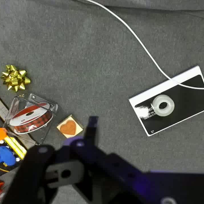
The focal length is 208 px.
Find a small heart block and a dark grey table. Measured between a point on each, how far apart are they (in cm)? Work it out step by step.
Small heart block: at (70, 126), depth ≈ 55.5 cm
Dark grey table: at (96, 65), depth ≈ 52.6 cm
Difference across the image ≈ 17.3 cm
Depth difference = 55.5 - 52.6 = 2.9 cm
Distance = √(difference across the image² + depth difference²) = √(17.3² + 2.9²) = 17.5 cm
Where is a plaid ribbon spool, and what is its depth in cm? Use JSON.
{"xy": [32, 120], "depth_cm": 46.8}
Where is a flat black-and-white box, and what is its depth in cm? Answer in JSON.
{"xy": [187, 103], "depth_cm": 54.8}
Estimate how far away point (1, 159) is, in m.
0.538
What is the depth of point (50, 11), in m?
0.484
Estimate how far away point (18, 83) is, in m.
0.514
